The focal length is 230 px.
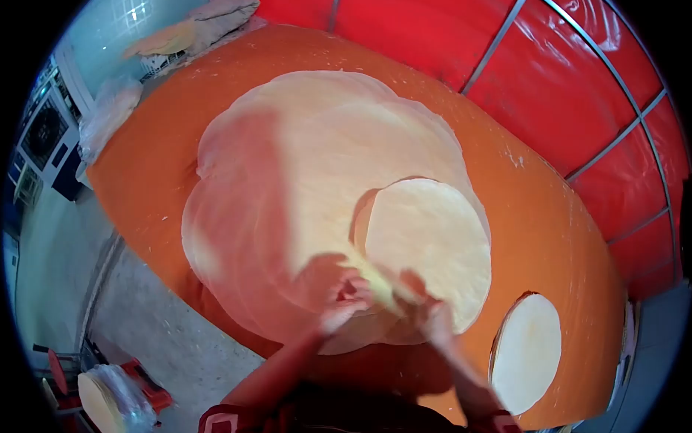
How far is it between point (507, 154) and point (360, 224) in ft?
2.49

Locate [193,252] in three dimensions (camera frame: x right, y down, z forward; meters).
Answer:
(-0.327, 0.070, 0.403)

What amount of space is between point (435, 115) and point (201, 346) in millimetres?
1674

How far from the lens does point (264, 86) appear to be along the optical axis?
64.4 cm

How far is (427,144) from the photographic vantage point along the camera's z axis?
0.65 m

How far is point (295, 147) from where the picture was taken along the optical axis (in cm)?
54.7

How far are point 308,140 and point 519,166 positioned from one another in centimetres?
86.4

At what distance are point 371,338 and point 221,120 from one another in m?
0.69

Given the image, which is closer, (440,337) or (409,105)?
(440,337)

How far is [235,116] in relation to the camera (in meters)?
0.56

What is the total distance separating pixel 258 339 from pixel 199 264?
0.20 m

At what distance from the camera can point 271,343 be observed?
348 millimetres

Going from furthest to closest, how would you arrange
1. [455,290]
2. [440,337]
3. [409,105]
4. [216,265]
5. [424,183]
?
1. [409,105]
2. [424,183]
3. [455,290]
4. [216,265]
5. [440,337]

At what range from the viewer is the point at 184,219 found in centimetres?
41.8

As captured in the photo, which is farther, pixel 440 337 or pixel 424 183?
pixel 424 183

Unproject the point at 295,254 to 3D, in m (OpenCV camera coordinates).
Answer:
(-0.101, 0.075, 0.449)

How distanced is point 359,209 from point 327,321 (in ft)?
0.89

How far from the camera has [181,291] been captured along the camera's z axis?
37.4 centimetres

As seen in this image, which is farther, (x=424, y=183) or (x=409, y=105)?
(x=409, y=105)

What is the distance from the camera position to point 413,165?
60.6 cm

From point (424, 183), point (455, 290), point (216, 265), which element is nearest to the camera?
point (216, 265)

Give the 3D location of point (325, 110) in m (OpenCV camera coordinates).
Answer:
(-0.060, -0.315, 0.623)

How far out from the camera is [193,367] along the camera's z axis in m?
0.99
